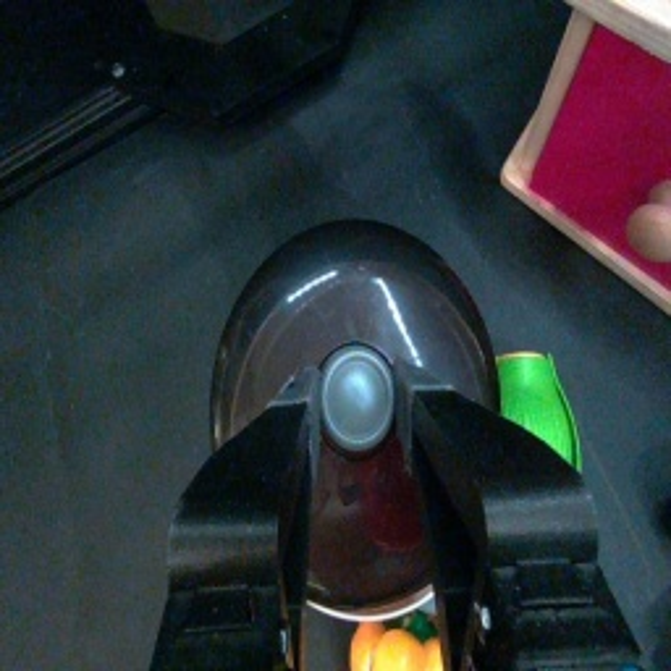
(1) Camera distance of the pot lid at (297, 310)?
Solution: 14.3 centimetres from the camera.
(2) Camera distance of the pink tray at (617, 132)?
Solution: 18.7 centimetres from the camera.
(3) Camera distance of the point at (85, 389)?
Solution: 25.8 centimetres from the camera.
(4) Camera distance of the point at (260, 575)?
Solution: 7.1 centimetres from the camera.
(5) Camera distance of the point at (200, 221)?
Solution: 27.9 centimetres from the camera.
